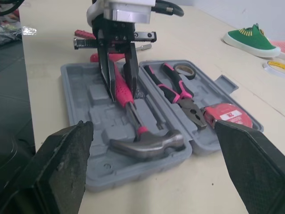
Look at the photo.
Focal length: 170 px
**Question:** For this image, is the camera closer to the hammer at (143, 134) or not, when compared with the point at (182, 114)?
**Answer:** Yes.

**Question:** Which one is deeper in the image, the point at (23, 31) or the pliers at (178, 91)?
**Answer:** The point at (23, 31).

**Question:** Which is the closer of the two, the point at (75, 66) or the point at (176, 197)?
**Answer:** The point at (176, 197).

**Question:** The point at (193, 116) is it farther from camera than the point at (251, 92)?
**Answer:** No.

